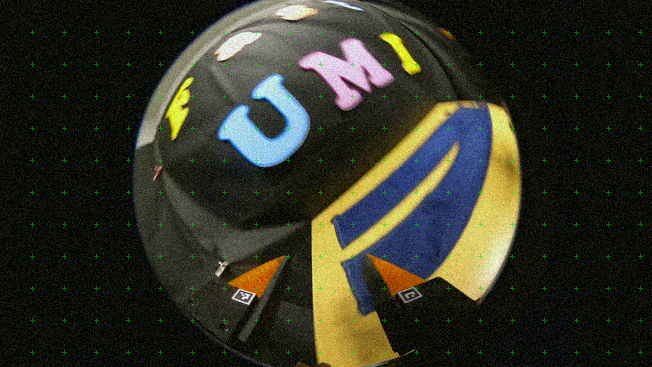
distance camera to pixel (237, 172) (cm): 45.5
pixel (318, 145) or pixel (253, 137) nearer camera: pixel (253, 137)
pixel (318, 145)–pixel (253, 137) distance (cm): 19.8
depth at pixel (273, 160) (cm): 47.3
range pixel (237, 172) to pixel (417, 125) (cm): 70.8
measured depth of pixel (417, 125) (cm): 55.6
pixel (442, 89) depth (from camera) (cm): 43.1
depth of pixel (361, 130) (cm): 50.5
